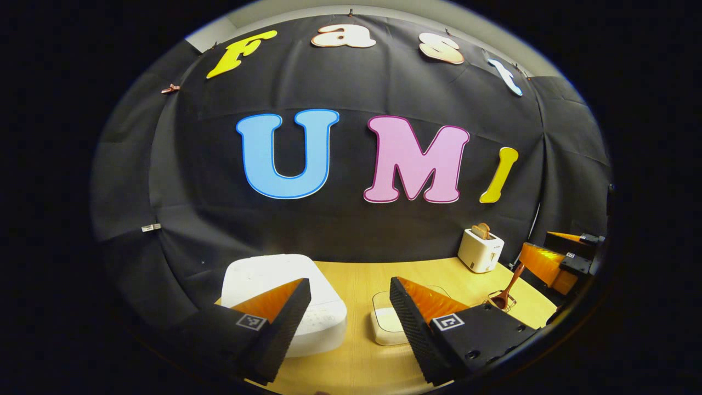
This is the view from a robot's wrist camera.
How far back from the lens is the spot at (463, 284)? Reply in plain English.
The spot at (463, 284) appears at a camera distance of 20.7 inches.

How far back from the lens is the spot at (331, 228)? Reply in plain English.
The spot at (331, 228) appears at a camera distance of 24.6 inches.

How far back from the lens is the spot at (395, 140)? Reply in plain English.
The spot at (395, 140) appears at a camera distance of 19.1 inches.

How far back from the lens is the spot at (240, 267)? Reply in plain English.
The spot at (240, 267) appears at a camera distance of 14.2 inches.

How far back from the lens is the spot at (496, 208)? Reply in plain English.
The spot at (496, 208) appears at a camera distance of 23.6 inches.

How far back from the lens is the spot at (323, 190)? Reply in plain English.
The spot at (323, 190) appears at a camera distance of 21.9 inches.

